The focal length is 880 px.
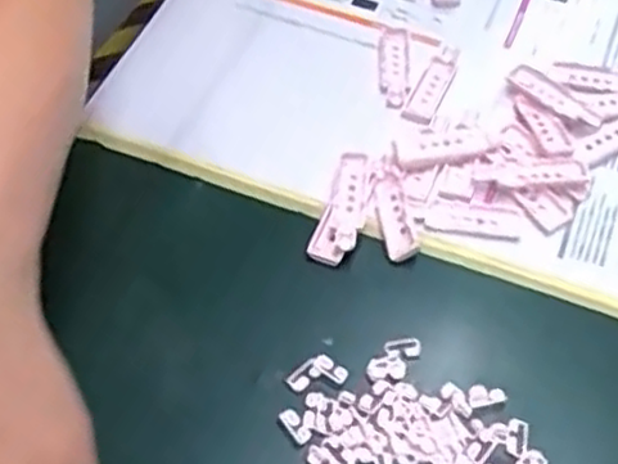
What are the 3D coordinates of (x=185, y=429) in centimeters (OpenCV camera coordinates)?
(-4.8, 7.7, 35.6)

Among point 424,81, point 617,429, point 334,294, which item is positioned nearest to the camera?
point 617,429

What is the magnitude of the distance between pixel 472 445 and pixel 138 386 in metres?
0.135

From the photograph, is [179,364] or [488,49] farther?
[488,49]

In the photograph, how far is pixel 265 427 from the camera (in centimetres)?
35.7

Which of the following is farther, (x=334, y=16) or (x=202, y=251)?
(x=334, y=16)

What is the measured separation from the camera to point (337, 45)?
477 millimetres

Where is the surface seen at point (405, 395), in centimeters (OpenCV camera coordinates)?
(3.9, 6.6, 36.1)

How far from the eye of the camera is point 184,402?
36.2 centimetres

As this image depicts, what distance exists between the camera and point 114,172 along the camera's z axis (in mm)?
427

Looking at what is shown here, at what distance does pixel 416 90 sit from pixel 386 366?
0.160m

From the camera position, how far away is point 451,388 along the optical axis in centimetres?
36.3

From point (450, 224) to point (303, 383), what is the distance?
0.103 m

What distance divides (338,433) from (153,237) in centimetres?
12.2

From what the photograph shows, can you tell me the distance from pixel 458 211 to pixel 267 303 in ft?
0.323

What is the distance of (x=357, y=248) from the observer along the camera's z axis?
1.320ft

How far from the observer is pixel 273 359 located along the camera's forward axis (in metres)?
0.373

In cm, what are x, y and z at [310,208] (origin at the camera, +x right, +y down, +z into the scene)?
(0.1, -1.1, 41.6)

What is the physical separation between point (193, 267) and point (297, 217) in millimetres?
54

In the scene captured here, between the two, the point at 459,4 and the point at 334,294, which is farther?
the point at 459,4

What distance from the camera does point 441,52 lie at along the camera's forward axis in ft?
1.531

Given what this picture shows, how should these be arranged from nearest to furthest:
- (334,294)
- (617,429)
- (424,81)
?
(617,429) < (334,294) < (424,81)

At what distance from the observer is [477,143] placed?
16.77 inches
